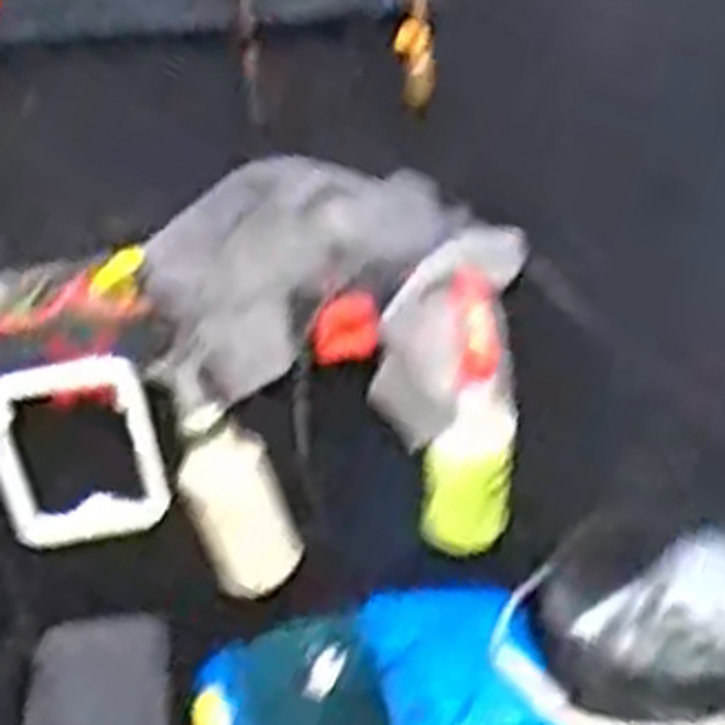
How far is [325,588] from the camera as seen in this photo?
1.674 meters

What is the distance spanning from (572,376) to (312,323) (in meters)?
0.376

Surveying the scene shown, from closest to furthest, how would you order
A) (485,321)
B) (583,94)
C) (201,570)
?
(485,321)
(583,94)
(201,570)

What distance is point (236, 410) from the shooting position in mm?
1475

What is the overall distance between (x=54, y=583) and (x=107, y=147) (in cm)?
51.1

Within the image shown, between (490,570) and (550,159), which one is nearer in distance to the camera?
(550,159)

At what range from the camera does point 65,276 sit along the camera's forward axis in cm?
142.0

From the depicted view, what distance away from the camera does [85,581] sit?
62.85 inches

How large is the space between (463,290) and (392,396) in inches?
5.93

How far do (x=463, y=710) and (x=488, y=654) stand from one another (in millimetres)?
76

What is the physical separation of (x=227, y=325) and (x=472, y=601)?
1.722 ft

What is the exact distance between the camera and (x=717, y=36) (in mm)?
1490

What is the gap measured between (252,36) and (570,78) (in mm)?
349

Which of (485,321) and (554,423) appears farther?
(554,423)

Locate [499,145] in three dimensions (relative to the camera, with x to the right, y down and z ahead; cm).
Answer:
(14.6, -23.2, 148.7)

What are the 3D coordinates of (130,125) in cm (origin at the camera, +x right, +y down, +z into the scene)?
(-23.3, -23.8, 138.7)

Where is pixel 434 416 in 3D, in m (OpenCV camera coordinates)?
(0.073, 0.055, 1.419)

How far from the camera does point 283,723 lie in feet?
5.644

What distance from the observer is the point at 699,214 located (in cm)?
159.6

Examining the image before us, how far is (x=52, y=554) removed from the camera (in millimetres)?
1566

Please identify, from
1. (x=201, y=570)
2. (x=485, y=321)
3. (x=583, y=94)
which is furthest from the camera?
(x=201, y=570)

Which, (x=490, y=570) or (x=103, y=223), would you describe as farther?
(x=490, y=570)

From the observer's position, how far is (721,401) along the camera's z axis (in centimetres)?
170.2
